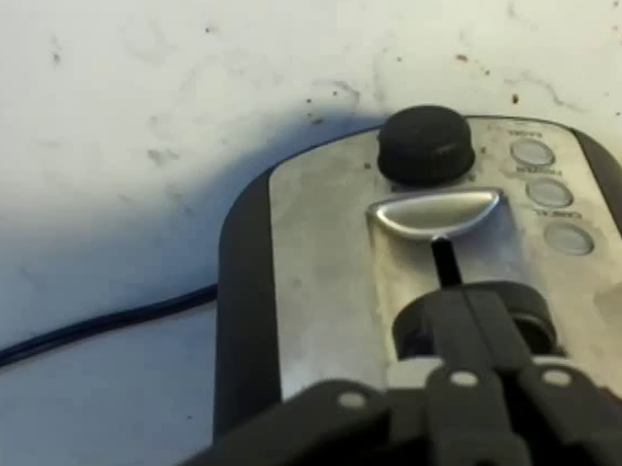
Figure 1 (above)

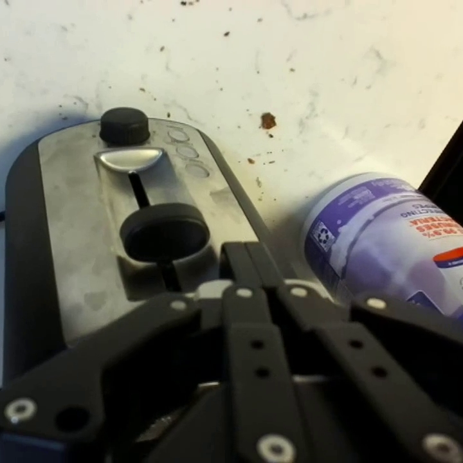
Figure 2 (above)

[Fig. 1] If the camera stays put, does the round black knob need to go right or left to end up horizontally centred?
Left.
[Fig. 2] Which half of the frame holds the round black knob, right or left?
Left.
